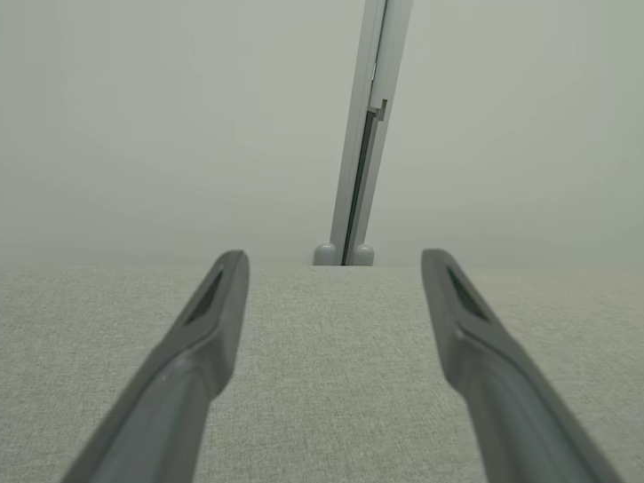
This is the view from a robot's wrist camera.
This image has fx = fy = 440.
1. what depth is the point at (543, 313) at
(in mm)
407 mm
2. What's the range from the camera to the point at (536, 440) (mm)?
59 mm
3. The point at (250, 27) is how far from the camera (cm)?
62.0 cm
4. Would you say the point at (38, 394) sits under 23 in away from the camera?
Yes
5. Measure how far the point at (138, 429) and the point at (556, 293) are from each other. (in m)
0.485 m
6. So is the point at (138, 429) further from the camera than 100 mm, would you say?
No
